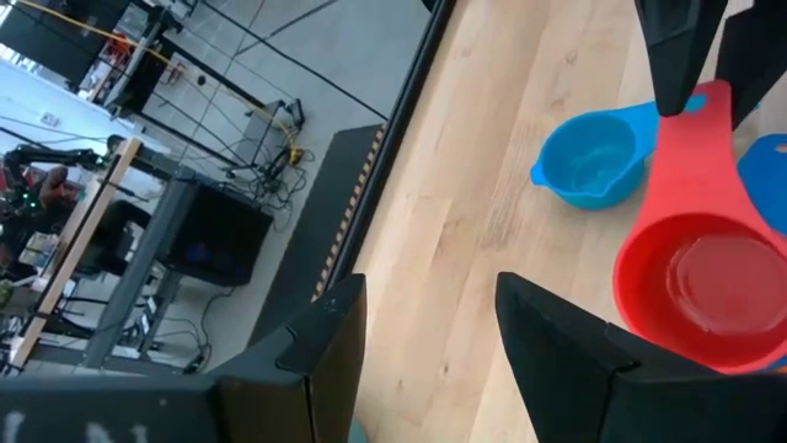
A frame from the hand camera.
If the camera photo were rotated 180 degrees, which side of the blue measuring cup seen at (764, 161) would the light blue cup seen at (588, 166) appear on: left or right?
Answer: right
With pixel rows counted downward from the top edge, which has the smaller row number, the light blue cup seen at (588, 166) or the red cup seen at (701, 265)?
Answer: the light blue cup
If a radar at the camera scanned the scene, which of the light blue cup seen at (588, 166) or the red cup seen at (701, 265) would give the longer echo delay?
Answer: the light blue cup
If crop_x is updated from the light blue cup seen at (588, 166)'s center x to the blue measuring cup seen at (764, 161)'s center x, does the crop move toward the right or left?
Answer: right
